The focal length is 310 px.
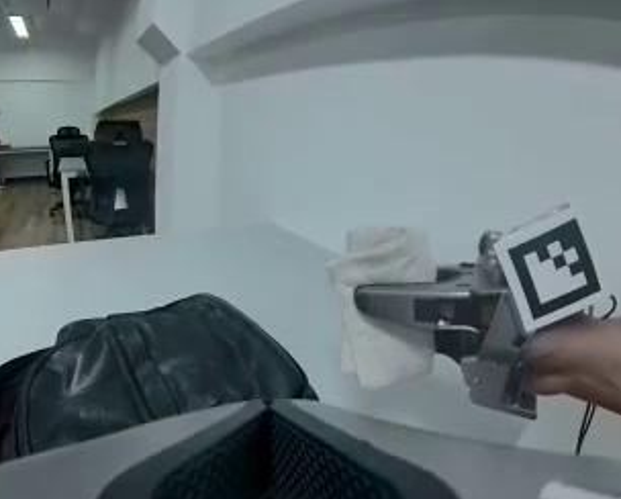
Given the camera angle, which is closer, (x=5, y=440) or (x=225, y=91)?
(x=5, y=440)

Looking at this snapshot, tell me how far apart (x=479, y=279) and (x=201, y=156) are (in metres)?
1.568

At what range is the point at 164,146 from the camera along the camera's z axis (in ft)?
5.212

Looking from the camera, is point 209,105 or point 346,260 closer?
point 346,260

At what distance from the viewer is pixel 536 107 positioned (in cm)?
53.0

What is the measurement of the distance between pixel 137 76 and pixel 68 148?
1528mm

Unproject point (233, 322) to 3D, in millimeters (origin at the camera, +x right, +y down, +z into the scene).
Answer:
(-96, 93, 376)

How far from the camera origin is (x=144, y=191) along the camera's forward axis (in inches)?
84.75

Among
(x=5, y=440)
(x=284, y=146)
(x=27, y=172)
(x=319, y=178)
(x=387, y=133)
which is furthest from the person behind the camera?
(x=27, y=172)

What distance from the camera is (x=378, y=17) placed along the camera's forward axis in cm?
74.6

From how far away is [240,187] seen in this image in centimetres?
138.3

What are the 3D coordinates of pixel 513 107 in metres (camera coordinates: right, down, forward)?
(0.426, -0.290, 0.562)

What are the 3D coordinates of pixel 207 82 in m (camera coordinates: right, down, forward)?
(-0.516, -0.874, 1.430)

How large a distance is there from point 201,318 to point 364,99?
75.2 centimetres

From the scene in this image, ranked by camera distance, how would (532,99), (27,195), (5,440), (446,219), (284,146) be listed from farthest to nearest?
(27,195) > (284,146) > (446,219) > (532,99) > (5,440)

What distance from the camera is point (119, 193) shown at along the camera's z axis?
199.1 centimetres

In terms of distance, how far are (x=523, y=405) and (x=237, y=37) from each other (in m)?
1.374

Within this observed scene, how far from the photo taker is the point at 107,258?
666mm

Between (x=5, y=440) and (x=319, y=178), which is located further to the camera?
(x=319, y=178)

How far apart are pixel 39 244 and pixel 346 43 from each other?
3027 mm

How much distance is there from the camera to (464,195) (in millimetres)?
674

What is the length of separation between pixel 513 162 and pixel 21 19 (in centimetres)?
617.4

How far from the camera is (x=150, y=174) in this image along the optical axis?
213.4 cm
